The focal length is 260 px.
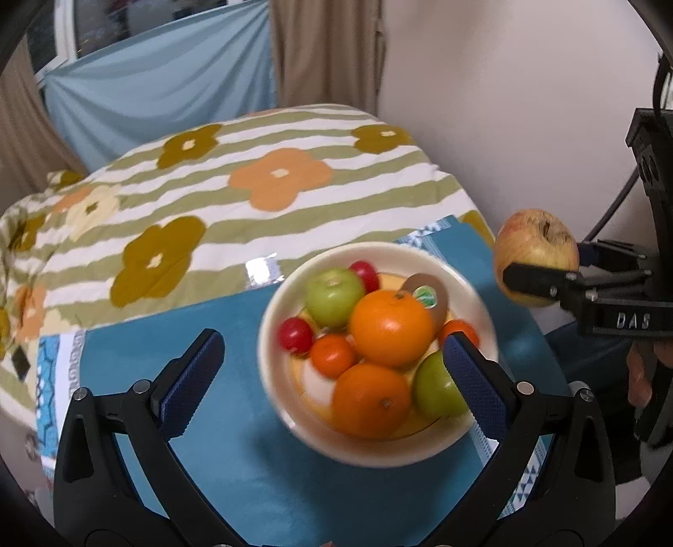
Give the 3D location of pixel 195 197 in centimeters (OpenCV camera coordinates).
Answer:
(-38.2, -16.4, 62.6)

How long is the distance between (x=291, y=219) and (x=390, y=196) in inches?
10.01

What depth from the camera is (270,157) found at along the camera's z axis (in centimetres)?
74.3

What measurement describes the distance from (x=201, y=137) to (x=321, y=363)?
3.240 ft

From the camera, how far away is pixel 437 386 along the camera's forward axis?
15.3 cm

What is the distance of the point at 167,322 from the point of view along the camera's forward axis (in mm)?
231

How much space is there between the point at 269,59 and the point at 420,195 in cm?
109.2

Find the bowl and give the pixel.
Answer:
(271,330)

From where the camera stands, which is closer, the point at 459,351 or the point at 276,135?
the point at 459,351

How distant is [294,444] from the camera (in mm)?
166

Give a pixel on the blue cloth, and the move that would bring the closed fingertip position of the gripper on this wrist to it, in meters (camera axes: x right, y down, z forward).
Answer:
(202, 441), offset (-0.113, 0.123, 0.028)

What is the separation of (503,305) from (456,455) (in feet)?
0.55

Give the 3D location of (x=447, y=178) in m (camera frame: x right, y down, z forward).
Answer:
(0.318, -0.222, 0.655)

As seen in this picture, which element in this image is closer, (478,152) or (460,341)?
(460,341)

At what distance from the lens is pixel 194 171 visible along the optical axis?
0.71 metres

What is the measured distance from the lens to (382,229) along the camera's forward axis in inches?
22.11

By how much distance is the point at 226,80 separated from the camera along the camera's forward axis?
101.5cm

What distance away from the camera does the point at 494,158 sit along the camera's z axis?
0.69 meters

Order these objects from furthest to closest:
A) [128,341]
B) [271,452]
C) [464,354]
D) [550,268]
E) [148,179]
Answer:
[148,179], [128,341], [271,452], [550,268], [464,354]
